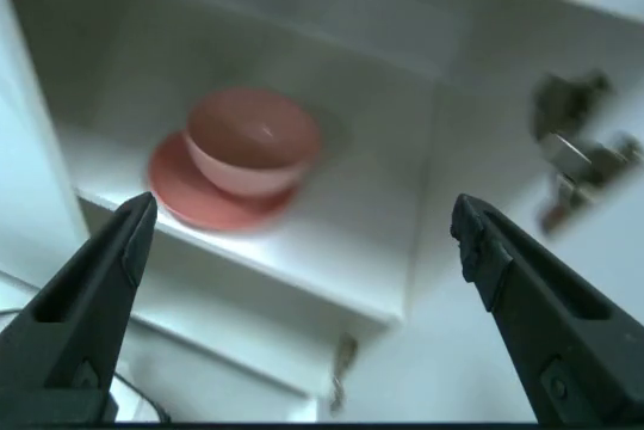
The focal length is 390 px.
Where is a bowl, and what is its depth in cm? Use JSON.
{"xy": [251, 133], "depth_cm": 42.7}
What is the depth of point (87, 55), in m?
0.505
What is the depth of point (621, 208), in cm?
16.8
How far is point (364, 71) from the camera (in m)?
0.566
